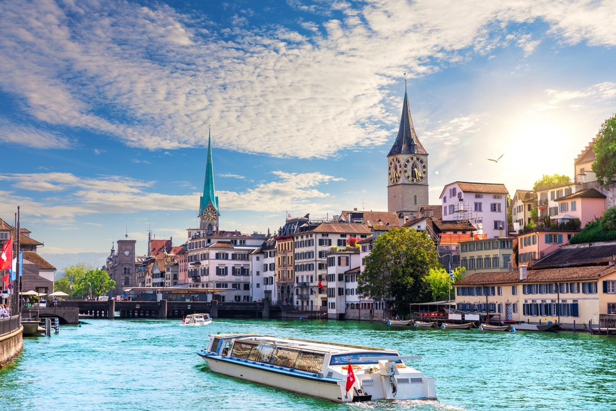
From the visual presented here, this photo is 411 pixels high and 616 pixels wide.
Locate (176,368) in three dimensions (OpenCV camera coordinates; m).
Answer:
(-7.89, 9.79, 47.19)

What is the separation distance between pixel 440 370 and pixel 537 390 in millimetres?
8443

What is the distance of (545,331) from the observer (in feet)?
251

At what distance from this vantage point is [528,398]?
113ft

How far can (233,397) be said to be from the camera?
34.9 m

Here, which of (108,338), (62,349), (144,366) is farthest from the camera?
(108,338)

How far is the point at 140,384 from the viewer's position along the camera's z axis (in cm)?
3991

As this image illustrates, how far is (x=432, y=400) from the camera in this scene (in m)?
31.5

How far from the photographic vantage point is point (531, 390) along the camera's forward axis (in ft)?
121

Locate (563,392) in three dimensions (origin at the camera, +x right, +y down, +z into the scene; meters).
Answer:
(11.68, 8.56, 35.97)

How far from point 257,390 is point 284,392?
5.72 feet

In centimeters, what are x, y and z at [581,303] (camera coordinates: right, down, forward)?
(2644, 948, 7612)

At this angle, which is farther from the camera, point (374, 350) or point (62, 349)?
point (62, 349)

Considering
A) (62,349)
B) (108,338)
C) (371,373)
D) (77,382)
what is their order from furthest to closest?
(108,338) → (62,349) → (77,382) → (371,373)

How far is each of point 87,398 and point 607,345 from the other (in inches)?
1550

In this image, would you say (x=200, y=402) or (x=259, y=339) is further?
(x=259, y=339)

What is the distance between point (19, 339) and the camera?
5388 centimetres

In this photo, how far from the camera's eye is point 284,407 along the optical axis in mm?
31828

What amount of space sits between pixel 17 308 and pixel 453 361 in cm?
3572

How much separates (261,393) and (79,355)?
2454 cm

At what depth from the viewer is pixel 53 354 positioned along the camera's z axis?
184 ft

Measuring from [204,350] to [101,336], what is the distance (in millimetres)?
36710
